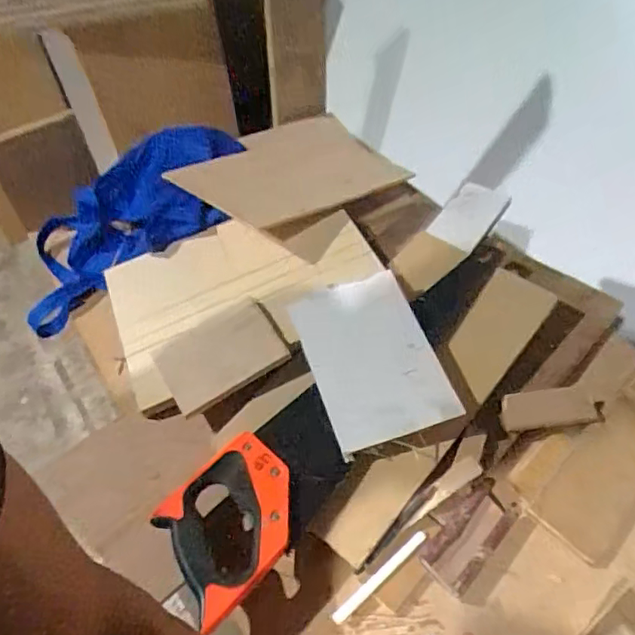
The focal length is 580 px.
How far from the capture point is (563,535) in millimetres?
522

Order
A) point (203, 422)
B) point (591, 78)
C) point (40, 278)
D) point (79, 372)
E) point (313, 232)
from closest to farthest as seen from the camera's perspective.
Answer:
point (203, 422) < point (313, 232) < point (591, 78) < point (79, 372) < point (40, 278)

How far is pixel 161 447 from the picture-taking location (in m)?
0.601

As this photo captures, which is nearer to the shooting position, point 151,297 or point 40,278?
point 151,297

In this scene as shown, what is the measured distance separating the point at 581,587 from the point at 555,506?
0.228 ft

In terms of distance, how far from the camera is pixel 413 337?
1.976 ft

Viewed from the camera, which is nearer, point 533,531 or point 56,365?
point 533,531

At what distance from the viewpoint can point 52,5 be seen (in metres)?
1.195

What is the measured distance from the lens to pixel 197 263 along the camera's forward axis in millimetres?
696

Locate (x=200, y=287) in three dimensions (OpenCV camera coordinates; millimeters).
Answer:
(-137, -35, 679)

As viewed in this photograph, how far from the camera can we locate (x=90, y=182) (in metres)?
0.800

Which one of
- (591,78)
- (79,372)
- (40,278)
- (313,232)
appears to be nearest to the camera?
(313,232)

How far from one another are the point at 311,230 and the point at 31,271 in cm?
134.1

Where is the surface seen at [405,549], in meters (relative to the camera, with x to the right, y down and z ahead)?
(0.078, 0.207, 0.518)

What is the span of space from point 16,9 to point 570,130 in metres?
1.150

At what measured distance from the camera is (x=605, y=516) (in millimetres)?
528

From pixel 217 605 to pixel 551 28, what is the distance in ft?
2.351

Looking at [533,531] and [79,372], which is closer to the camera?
[533,531]

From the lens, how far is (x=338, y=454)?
1.836 feet

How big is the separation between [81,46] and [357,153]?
2.689 feet

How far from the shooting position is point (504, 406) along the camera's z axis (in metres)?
0.587

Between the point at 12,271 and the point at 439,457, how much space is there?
5.216 feet

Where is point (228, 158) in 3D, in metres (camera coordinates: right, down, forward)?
(-0.110, -0.196, 0.716)
